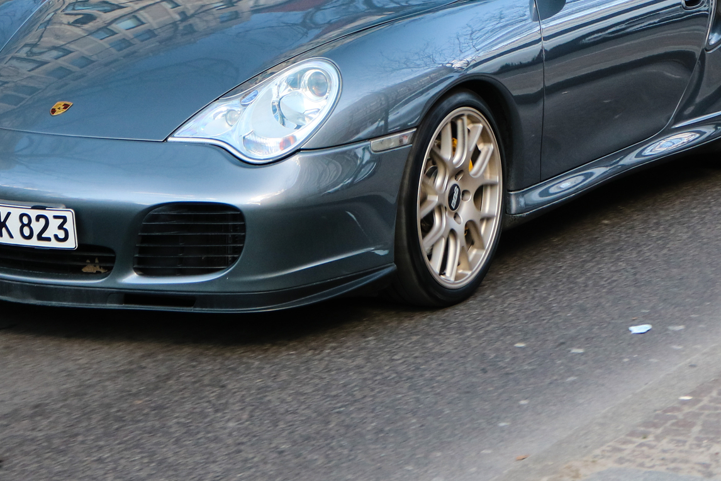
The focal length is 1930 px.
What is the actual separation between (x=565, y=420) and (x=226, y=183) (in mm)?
1089

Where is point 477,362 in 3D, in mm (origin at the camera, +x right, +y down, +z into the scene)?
(321, 335, 5327)

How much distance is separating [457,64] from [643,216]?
1.51 m

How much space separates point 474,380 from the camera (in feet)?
17.0

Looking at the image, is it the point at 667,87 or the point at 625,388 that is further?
the point at 667,87

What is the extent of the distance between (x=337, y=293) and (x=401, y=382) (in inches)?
14.6

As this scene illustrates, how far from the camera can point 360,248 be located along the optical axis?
17.6 ft

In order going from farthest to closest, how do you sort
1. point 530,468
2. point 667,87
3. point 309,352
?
point 667,87 → point 309,352 → point 530,468

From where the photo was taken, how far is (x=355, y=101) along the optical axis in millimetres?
5319

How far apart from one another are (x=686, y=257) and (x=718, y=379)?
4.94 feet

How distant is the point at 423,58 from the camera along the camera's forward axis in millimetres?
5534

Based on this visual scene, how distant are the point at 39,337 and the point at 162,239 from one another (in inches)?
21.8

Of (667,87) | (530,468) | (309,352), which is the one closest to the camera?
(530,468)

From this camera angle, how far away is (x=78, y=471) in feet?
14.9

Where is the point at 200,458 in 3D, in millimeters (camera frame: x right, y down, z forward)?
(-382, 518, 4639)

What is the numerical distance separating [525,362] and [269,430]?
860 millimetres

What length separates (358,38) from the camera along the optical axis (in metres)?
5.52

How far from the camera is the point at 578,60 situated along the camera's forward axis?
6.13 meters

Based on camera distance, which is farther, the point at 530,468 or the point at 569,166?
the point at 569,166

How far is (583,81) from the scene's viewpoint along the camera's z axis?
618cm

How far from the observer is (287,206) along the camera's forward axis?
5171 millimetres

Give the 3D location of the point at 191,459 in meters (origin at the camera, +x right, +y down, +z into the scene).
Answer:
(-0.40, 0.52, 4.63)

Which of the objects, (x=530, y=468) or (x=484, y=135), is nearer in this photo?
(x=530, y=468)
